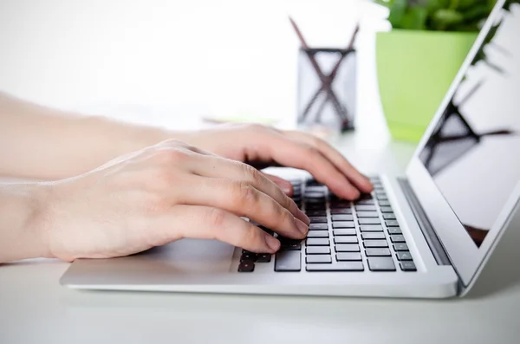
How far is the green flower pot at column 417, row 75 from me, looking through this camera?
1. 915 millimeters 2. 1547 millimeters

1.

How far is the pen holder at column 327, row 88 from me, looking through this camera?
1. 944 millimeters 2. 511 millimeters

1.

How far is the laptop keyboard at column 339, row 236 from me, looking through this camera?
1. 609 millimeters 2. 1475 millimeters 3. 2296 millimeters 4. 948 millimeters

1.

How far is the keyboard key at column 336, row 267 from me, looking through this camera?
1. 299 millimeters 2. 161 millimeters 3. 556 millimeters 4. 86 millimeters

3.

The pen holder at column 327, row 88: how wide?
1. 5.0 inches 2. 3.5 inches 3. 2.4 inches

3.

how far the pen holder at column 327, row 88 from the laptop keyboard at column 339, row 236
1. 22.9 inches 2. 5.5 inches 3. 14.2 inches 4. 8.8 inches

3.

